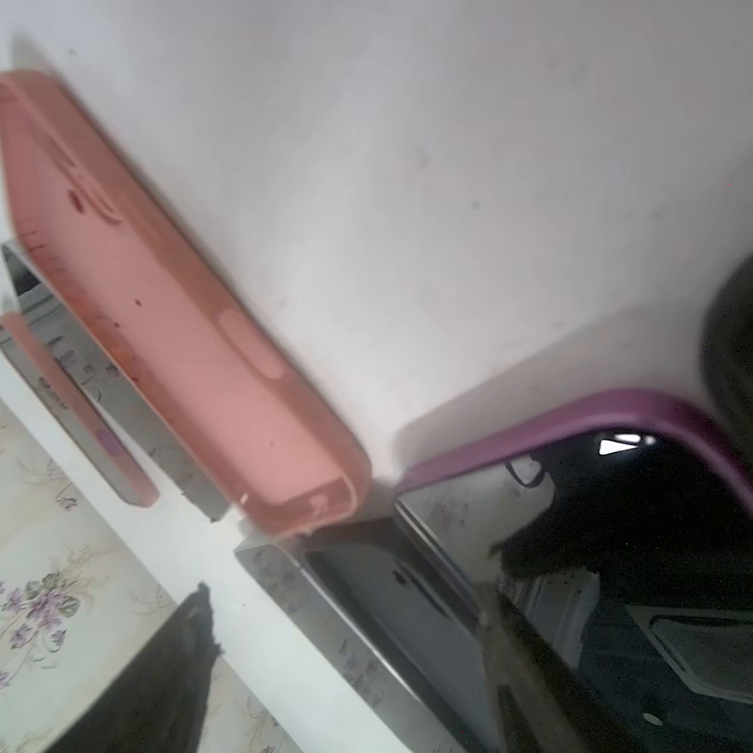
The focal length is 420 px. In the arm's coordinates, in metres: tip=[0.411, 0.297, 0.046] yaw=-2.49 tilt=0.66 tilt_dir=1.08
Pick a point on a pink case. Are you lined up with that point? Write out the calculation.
Pink case: at (254, 425)
Spot straight below the gripper: (403, 512)
Gap right in the picture: about -0.063 m
Gap up in the picture: about -0.011 m (measured parallel to the ground, though from here the point appears above the landing spot)
Picture right, in the arm's axes = (cos(yaw), sin(yaw)) = (cos(-2.49), sin(-2.49)) = (-0.795, -0.606)
Picture up, in the arm's axes = (-sin(yaw), cos(yaw)) = (0.606, -0.795)
Move = gap right * picture right + gap up * picture up = -0.063 * (-0.795, -0.606) + (-0.011) * (0.606, -0.795) = (0.043, 0.047) m
Goal = tip + move = (0.411, 0.297) + (0.043, 0.047) = (0.454, 0.344) m
Distance to move = sqrt(0.043^2 + 0.047^2) = 0.064 m
Lined up (within 0.02 m)? 0.064 >= 0.02, so no
